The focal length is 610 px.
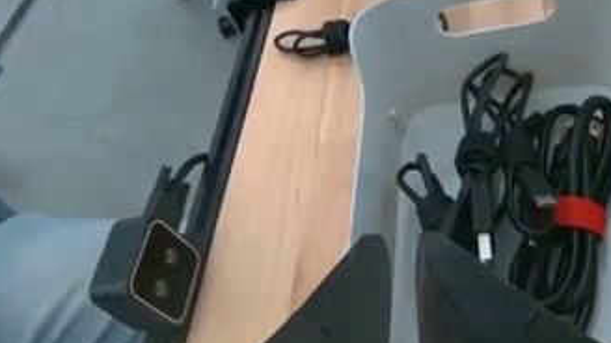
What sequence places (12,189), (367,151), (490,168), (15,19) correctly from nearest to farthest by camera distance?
(490,168) → (367,151) → (12,189) → (15,19)

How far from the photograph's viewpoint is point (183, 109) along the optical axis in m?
1.775

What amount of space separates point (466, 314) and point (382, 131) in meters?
0.242

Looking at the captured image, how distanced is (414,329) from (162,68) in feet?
5.822

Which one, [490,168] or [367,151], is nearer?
[490,168]

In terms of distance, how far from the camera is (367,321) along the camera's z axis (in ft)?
0.232

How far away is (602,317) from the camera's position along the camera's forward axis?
0.247 m

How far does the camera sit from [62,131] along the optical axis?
1.940 metres

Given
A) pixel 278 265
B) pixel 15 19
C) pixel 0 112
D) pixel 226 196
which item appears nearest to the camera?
pixel 278 265

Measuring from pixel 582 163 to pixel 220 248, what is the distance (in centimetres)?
20.3

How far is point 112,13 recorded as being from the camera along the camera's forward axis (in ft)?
7.439

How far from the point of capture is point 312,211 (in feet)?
1.134

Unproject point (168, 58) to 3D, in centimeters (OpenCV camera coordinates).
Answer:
(-43.5, -36.3, 195.6)

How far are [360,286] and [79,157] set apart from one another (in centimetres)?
187.6

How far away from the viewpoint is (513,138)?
27.3cm

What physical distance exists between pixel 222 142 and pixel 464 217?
0.668 ft

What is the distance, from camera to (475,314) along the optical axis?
73mm

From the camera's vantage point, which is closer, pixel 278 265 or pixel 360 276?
pixel 360 276

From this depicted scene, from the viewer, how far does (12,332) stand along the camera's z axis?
64.7 cm

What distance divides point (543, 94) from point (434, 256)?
258mm

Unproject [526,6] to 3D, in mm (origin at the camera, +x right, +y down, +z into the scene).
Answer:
(138, -103, 362)

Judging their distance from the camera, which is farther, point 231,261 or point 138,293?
point 231,261

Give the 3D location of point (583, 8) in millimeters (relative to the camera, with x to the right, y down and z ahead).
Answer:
(135, -79, 280)
